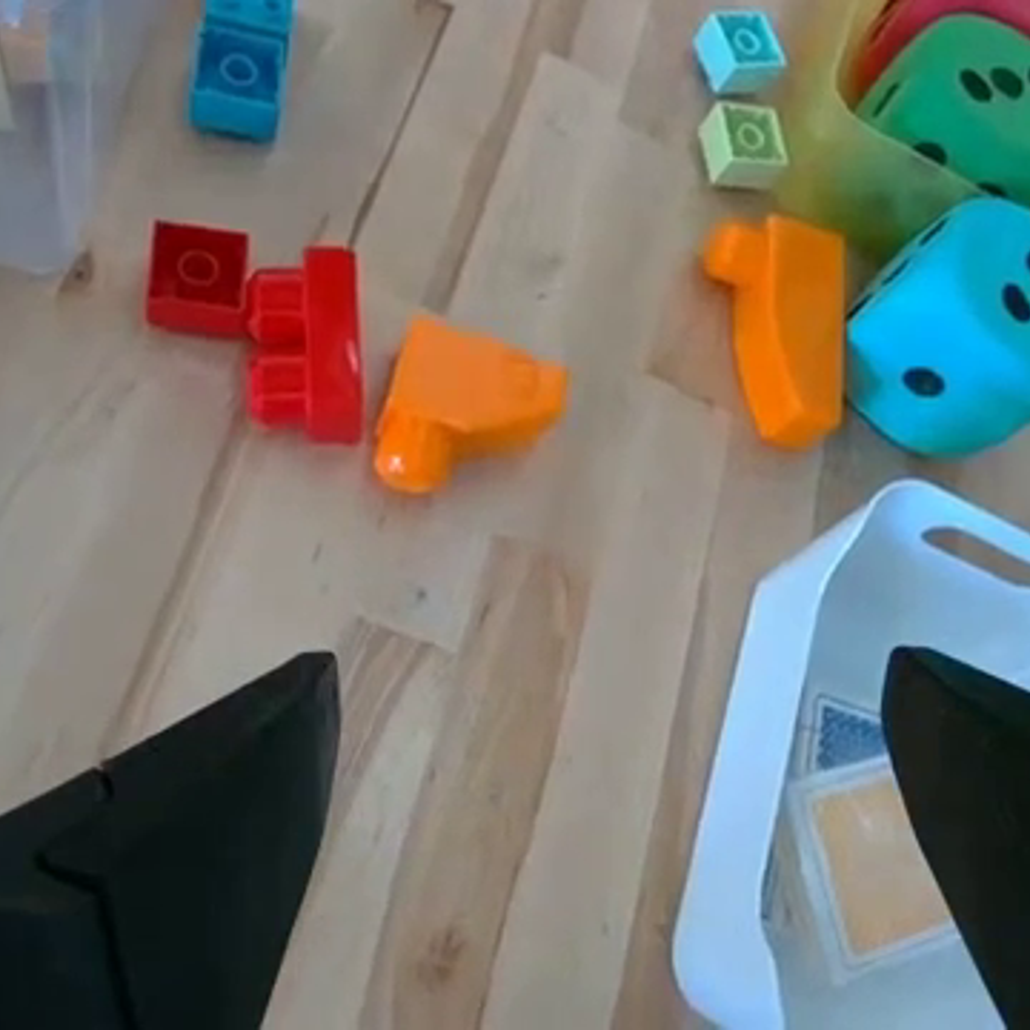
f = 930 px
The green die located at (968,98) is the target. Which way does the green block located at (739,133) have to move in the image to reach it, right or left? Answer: right
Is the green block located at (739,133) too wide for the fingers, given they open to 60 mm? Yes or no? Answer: no
